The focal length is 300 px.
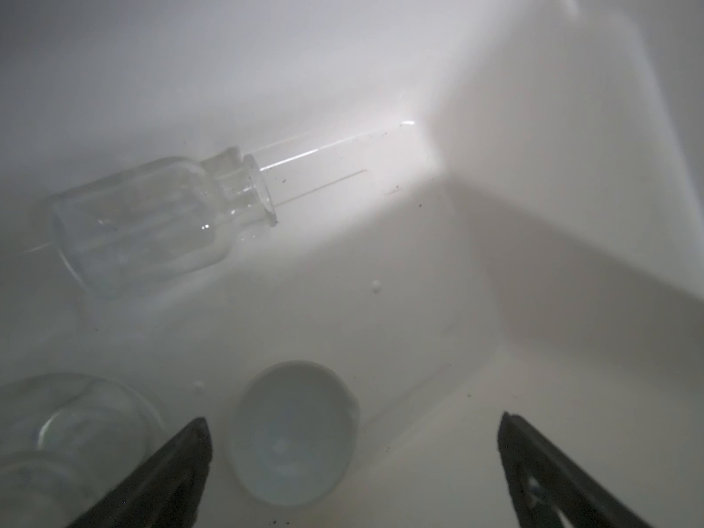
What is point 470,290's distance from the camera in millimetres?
216

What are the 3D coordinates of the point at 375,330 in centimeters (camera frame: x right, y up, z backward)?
(1.5, -4.0, -18.9)

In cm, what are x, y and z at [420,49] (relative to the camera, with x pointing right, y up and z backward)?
(3.5, 10.2, -15.1)

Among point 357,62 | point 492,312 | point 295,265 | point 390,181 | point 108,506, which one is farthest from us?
point 492,312

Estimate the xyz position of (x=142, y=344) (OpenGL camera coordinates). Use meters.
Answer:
(-0.105, -0.038, -0.149)

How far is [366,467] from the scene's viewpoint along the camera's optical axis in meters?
0.183

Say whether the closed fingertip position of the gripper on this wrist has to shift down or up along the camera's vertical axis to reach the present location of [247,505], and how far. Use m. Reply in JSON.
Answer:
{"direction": "down", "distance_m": 0.072}

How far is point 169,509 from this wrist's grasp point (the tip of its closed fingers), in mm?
52

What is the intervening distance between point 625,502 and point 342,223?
18.3 centimetres

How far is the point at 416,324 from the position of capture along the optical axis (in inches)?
7.89

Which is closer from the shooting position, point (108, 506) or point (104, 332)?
point (108, 506)

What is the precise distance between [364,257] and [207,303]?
0.305ft

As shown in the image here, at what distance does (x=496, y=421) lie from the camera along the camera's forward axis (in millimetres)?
218

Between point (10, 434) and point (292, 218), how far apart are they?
15.6 centimetres

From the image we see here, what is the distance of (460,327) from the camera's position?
212mm

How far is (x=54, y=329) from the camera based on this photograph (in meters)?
0.139

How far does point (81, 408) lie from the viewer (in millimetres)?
141

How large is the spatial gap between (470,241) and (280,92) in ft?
0.518

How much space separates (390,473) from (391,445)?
0.64 inches

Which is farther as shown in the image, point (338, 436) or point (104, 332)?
point (338, 436)

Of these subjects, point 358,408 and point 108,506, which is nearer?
point 108,506

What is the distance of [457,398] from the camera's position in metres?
0.208

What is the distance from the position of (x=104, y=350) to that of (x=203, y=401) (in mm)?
52

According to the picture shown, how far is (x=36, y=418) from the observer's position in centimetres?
13.6

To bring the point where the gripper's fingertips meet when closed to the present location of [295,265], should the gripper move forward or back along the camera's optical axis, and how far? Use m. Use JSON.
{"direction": "forward", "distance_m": 0.081}

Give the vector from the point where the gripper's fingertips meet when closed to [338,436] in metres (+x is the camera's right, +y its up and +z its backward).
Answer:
(-0.009, -0.046, -0.084)

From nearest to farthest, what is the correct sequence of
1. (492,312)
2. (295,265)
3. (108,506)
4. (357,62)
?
1. (108,506)
2. (357,62)
3. (295,265)
4. (492,312)
